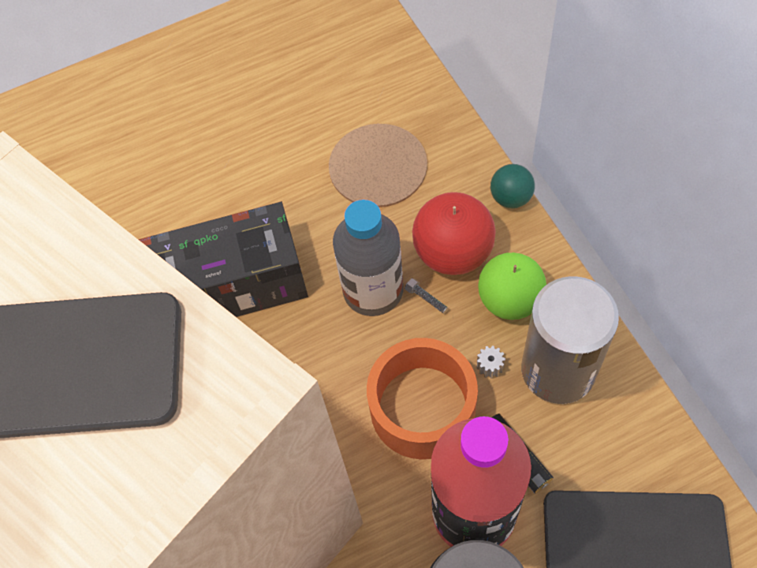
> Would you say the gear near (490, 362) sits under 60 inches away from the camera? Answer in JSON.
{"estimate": true}
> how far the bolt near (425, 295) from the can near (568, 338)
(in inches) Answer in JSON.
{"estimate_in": 7.2}
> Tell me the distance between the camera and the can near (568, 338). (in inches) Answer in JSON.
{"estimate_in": 27.7}
